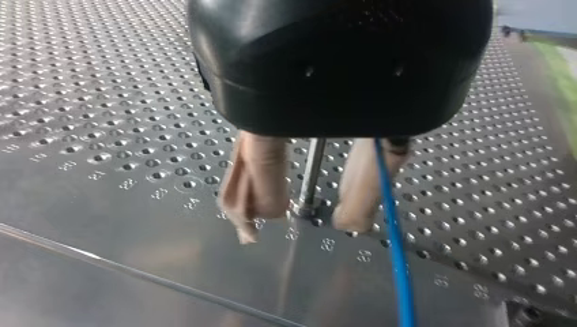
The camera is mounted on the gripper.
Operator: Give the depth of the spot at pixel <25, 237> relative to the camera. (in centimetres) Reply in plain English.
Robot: Roughly 19.6 cm.
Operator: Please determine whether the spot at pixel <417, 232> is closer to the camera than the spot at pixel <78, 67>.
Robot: yes
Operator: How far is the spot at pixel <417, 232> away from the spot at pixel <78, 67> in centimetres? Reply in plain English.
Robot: Best guess: 30.9 cm.
